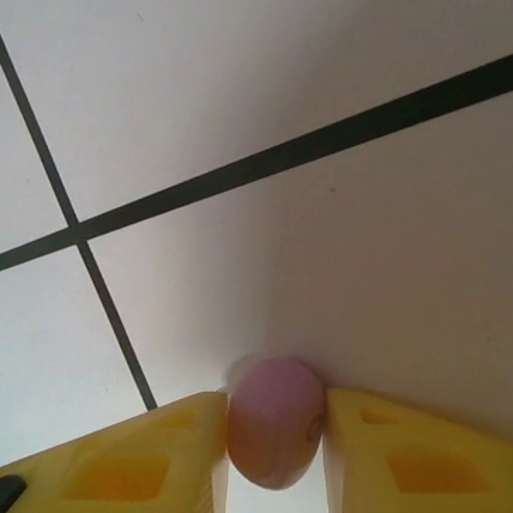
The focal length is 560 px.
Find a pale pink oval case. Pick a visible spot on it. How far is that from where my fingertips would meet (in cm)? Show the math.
Where the fingertips would meet: at (276, 418), depth ≈ 9.3 cm
Pale pink oval case: at (275, 412), depth ≈ 8.6 cm
Ahead = object depth − fingertip depth = 8.6 − 9.3 = -0.7 cm
Right of the fingertips ≈ 0.0 cm
Down from the fingertips ≈ -0.4 cm
Straight-line distance = √(ahead² + right² + down²) = √((-0.7)² + 0.0² + (-0.4)²) = 0.8 cm
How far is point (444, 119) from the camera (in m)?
0.069
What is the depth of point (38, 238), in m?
0.124
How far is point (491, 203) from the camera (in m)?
0.069
